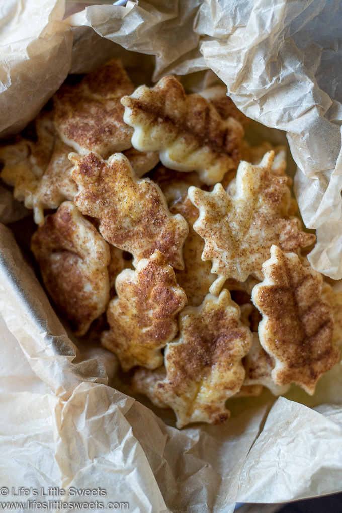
What's the distance to the spot at pixel x=235, y=228 from the camera position, in m?
=> 0.259 m or so.
Estimate how far from the lens the leaf-shaped cookie at pixel x=205, y=361 is. Answer in m.
=> Approximately 0.265 m.
Depth of the spot at pixel x=240, y=207 from the viewer, in m?
=> 0.259 m, roughly.
depth from camera for the spot at pixel x=214, y=417
Answer in m.
=> 0.271 m.
How far does the camera sit from the spot at pixel x=38, y=433, in m?
=> About 0.244 m from the camera.
How far is the spot at pixel x=240, y=207 to the leaf-shaped cookie at pixel x=205, y=361, in m?
=> ~0.069 m
